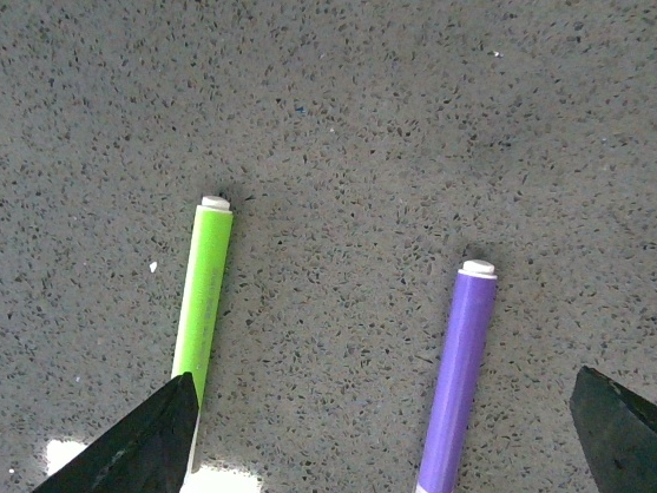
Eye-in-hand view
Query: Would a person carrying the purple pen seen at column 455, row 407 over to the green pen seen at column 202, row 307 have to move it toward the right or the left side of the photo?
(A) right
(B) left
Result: (B)
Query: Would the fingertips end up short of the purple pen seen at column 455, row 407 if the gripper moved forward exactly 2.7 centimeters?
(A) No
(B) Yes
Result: (B)
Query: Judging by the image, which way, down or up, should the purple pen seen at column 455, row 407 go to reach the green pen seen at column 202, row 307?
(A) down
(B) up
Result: (B)
